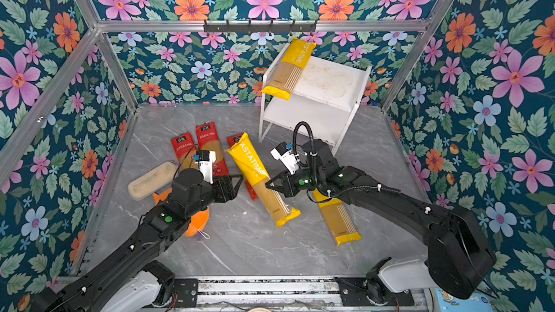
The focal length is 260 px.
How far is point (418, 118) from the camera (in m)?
1.05
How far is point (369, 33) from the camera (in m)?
0.99
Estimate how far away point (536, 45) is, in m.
0.61
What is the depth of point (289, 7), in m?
0.91
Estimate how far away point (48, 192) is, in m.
0.77
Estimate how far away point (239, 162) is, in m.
0.83
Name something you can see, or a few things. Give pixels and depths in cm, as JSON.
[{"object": "aluminium base rail", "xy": [220, 290], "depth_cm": 77.3}, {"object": "black hook rail", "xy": [227, 28], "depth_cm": 94.1}]
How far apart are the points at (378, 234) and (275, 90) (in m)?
0.58
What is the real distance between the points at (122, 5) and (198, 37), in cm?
27.2
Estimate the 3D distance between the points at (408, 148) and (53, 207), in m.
1.30
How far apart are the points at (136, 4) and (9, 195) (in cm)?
67.6
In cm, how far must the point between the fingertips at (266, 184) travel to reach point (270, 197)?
4.0
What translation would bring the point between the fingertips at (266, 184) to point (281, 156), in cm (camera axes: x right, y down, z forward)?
3.9, -9.0, -5.6
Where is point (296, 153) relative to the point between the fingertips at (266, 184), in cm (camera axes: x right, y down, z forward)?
8.0, -9.9, -6.0
